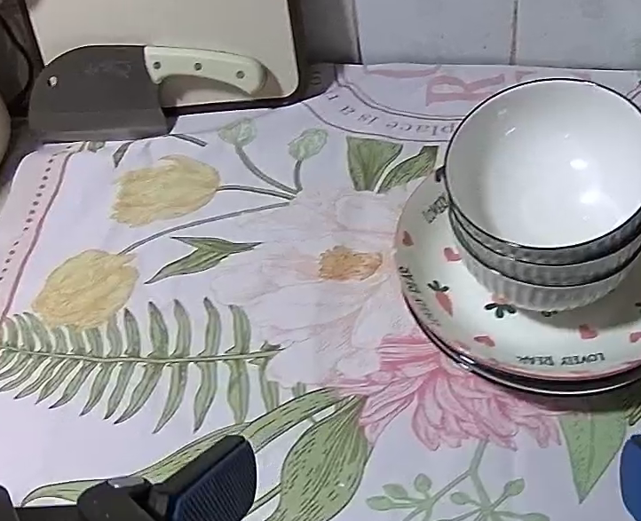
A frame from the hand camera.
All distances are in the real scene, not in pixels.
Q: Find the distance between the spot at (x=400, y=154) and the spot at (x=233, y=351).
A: 21.6cm
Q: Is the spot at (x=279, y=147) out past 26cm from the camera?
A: Yes
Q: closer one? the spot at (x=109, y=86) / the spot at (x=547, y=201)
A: The spot at (x=547, y=201)
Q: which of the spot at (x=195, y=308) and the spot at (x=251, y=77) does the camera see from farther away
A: The spot at (x=251, y=77)
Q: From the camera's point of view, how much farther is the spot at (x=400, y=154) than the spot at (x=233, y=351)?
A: 9.8cm
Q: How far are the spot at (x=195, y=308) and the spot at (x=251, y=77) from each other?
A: 22.0cm
